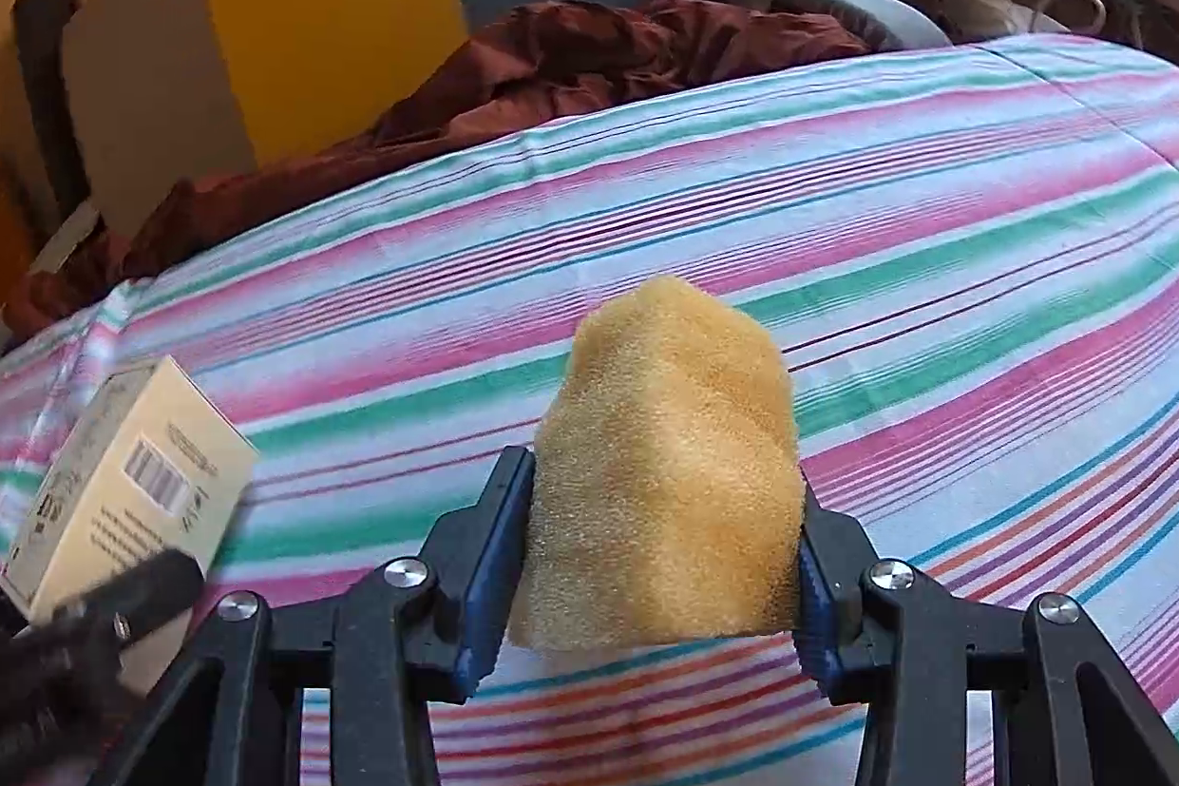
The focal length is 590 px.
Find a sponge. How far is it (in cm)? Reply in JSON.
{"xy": [672, 489], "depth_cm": 7.9}
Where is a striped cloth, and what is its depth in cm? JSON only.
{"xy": [1088, 331], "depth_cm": 15.5}
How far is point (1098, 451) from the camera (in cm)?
12.4
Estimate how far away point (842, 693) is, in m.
0.063
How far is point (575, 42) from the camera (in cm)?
46.6
